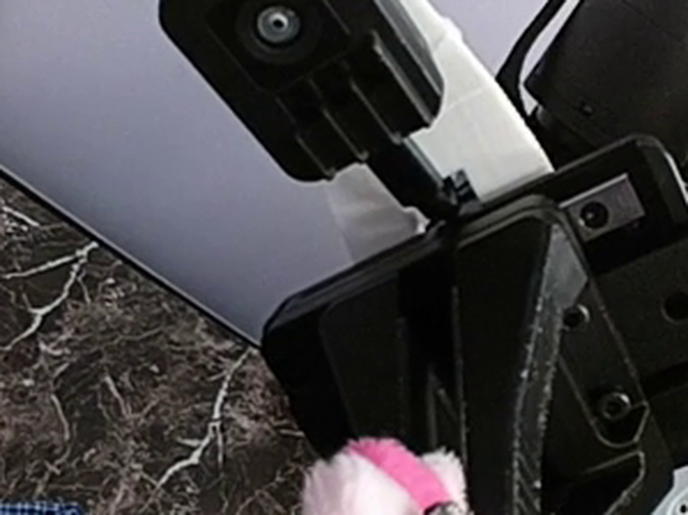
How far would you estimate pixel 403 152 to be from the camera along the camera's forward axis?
161 mm

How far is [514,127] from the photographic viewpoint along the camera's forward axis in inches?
6.64

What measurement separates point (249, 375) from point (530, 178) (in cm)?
52.3

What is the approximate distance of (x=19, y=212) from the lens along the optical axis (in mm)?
683

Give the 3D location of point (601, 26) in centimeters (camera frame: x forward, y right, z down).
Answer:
(21.4, 7.4, -6.7)

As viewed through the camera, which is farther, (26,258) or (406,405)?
(26,258)

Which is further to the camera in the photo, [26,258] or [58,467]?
[26,258]

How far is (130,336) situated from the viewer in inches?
24.80

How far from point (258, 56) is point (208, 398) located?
508 millimetres

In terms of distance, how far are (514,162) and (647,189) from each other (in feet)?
0.098

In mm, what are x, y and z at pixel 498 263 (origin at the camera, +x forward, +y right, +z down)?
(138, 27, 1)

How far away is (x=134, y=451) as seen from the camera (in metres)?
0.532

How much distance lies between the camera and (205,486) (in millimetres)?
540

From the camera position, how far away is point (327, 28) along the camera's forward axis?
0.448 feet

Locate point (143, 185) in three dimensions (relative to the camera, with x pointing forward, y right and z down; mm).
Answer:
(755, -195, -72)

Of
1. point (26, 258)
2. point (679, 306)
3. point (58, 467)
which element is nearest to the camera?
point (679, 306)

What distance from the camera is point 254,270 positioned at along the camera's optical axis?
752mm

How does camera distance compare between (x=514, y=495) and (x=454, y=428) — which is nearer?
(x=514, y=495)

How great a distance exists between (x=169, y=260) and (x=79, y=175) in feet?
0.422

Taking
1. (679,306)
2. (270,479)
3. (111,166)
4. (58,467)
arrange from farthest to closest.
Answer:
(111,166)
(270,479)
(58,467)
(679,306)

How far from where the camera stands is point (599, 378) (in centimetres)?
15.0

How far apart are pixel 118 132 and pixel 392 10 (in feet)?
2.127

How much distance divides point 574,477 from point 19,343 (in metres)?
0.504
